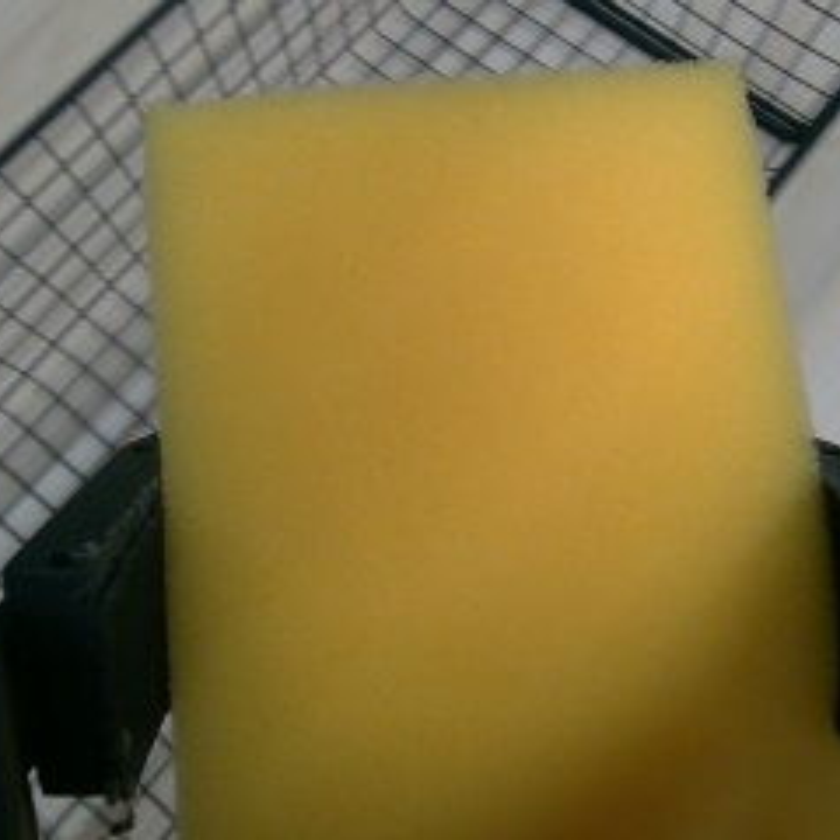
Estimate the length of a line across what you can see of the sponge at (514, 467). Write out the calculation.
True span ≈ 6.9 cm
Edge pixels: (167, 487), (814, 450)
Span in pixels = √((814 - 167)² + (487 - 450)²) = 648 px
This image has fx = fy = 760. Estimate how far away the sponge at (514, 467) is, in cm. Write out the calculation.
Depth = focal length · true span / span in pixels = 760 · 6.9 / 648 = 8.1 cm
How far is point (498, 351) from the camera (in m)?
0.078
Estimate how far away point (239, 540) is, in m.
0.076
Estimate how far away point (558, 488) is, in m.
0.076
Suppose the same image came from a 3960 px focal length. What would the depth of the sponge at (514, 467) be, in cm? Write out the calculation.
Depth = focal length · true span / span in pixels = 3960 · 6.9 / 648 = 42.2 cm
